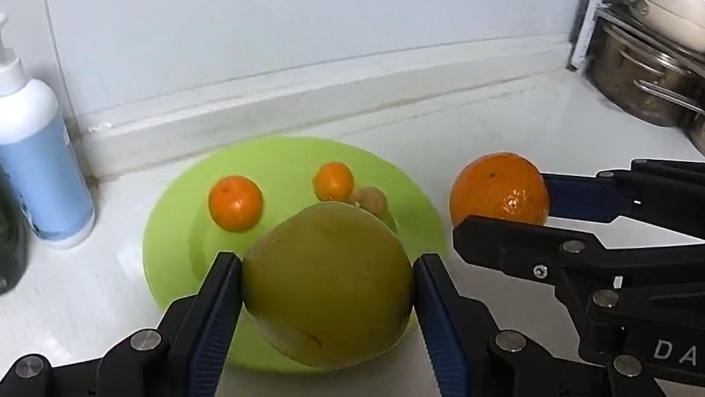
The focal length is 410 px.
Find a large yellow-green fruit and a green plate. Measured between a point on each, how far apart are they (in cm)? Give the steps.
Large yellow-green fruit: at (326, 284), depth ≈ 9.8 cm
Green plate: at (180, 245), depth ≈ 28.2 cm
Offset in the image plane ≈ 11.0 cm
Depth offset = 28.2 − 9.8 = 18.4 cm
Straight-line distance = √(offset in the image plane² + depth offset²) = √(11.0² + 18.4²) = 21.4 cm
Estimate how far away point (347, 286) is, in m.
0.098
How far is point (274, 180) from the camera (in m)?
0.352
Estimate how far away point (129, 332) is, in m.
0.237
